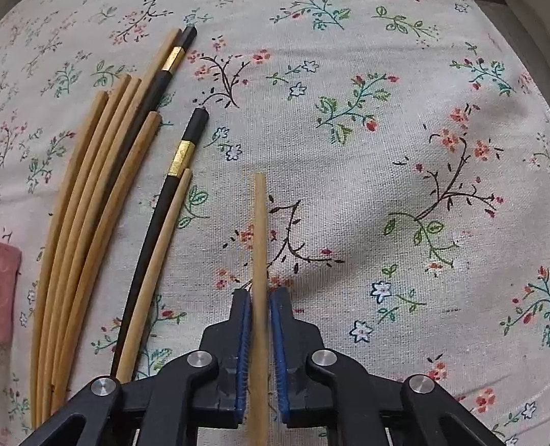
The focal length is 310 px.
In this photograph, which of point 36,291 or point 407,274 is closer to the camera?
point 407,274

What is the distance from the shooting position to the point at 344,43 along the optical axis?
0.156 metres

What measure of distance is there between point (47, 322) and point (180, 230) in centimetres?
10.1

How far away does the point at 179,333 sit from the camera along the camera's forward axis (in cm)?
13.0

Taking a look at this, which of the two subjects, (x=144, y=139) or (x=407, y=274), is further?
(x=144, y=139)

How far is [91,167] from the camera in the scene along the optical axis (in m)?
0.160

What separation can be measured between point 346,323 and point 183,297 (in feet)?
0.236

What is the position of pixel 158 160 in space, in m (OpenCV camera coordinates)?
(-0.062, -0.033, 0.157)

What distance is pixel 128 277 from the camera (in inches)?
5.61

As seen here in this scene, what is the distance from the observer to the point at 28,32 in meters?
0.234

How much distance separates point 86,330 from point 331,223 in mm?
137

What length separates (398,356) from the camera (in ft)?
0.368

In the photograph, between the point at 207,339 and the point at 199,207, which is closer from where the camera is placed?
the point at 207,339

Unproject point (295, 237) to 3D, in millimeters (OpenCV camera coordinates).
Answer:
(8, 6, 132)

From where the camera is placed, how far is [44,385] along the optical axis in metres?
0.130

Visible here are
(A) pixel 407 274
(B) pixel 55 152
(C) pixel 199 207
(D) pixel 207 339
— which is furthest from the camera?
(B) pixel 55 152

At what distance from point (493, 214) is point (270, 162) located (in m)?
0.108

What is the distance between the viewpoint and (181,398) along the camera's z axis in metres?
0.063

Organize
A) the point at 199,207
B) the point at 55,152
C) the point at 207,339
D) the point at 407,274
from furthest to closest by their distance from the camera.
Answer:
1. the point at 55,152
2. the point at 199,207
3. the point at 407,274
4. the point at 207,339

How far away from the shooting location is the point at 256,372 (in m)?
0.115

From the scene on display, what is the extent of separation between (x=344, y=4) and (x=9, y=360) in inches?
12.96

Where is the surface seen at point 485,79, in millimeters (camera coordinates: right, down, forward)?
(118, -79, 132)

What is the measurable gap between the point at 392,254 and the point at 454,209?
36mm
